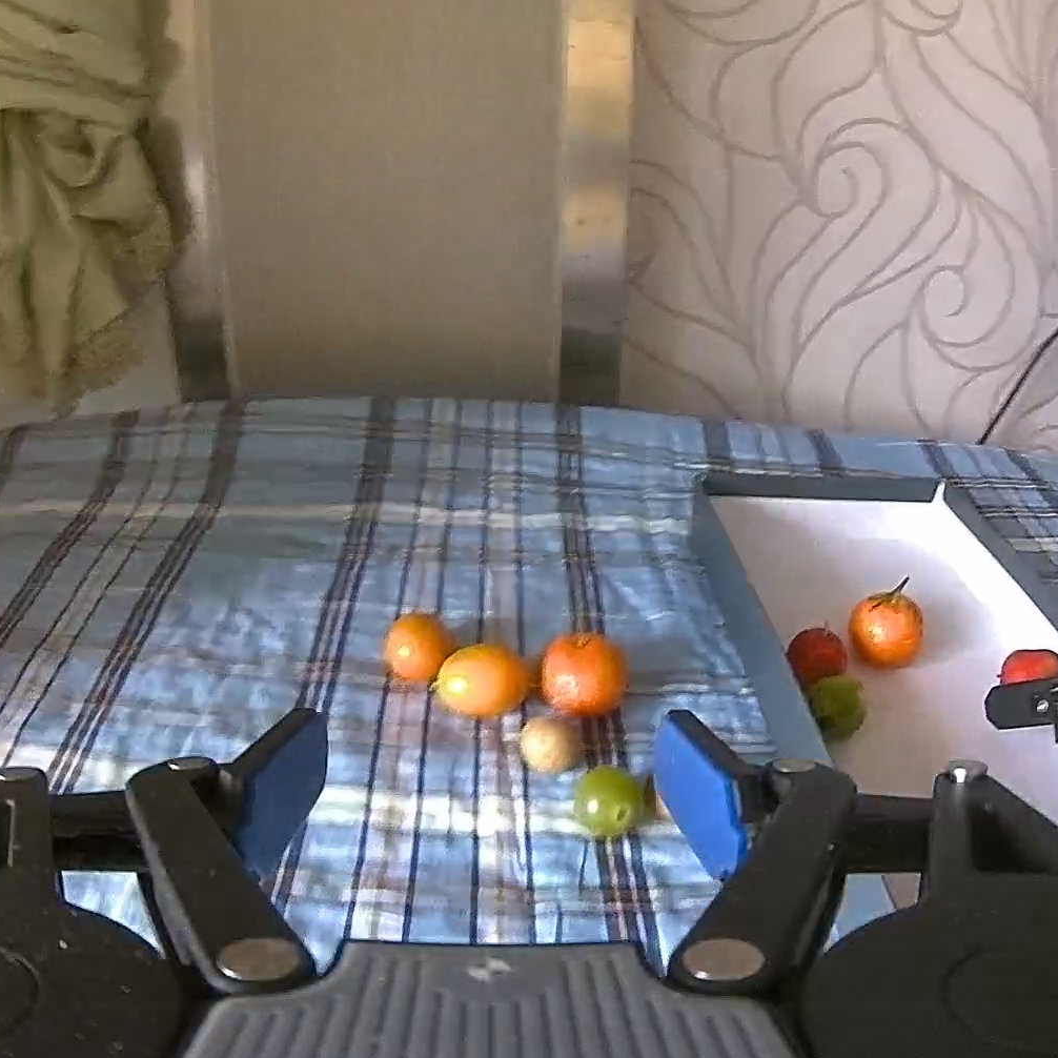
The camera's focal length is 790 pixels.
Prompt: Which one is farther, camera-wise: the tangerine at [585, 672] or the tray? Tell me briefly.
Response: That's the tray.

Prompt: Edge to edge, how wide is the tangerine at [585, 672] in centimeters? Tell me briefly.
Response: Best guess: 3.6 cm.

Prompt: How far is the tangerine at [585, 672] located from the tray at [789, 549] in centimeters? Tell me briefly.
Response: Approximately 17.5 cm.

